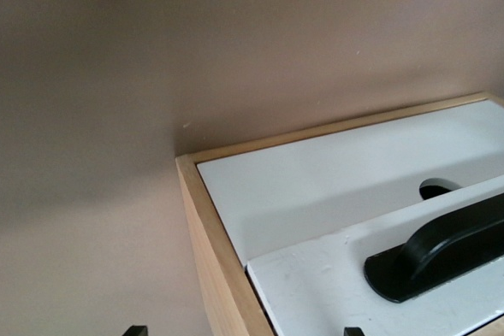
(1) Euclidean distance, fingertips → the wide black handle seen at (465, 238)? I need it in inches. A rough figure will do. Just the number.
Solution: 5
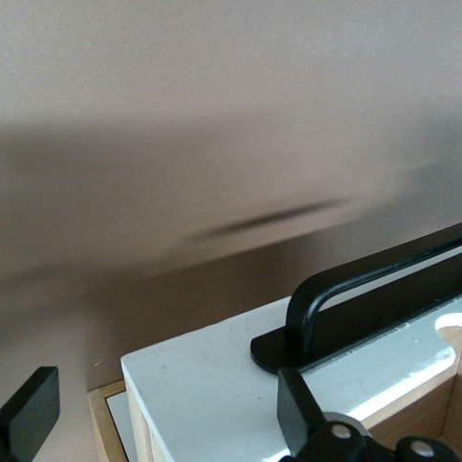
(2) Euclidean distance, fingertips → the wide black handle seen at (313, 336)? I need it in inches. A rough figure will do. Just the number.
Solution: 3
